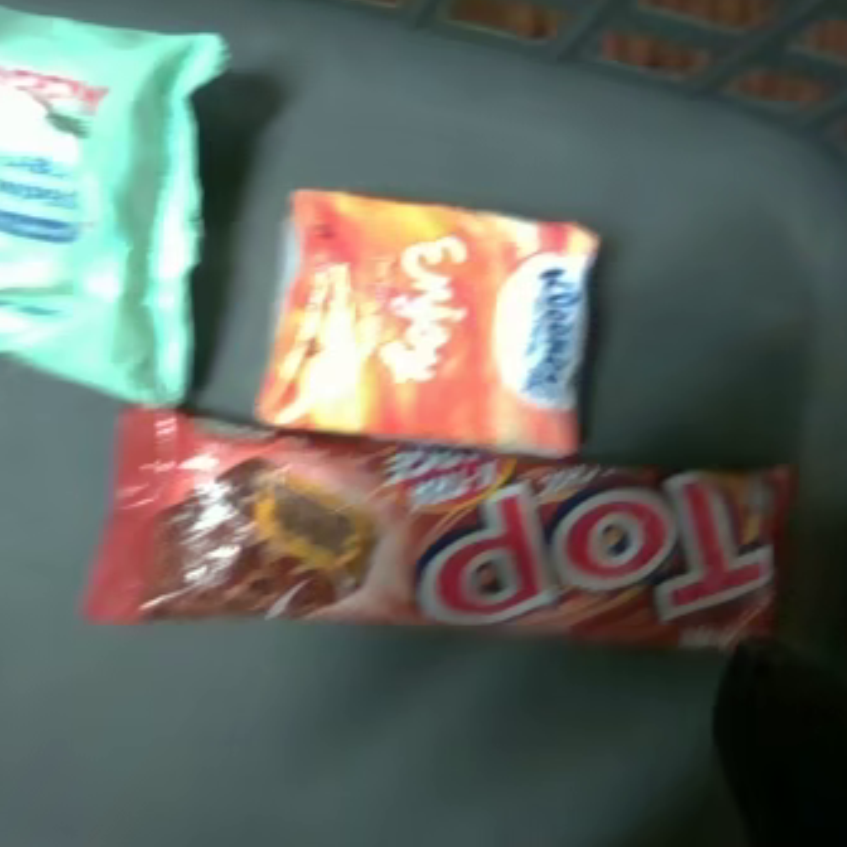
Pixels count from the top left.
If you cropped inward from the right edge of this photo, which would be cut off first, the red sweet wrapper at (x=273, y=523) or the orange packet at (x=434, y=306)?
[A] the red sweet wrapper [B] the orange packet
B
Which way, right or left in the camera's view, would the red sweet wrapper at (x=273, y=523) move if kicked on the side turned toward the orange packet at (x=434, y=306)?
[A] left [B] right
A
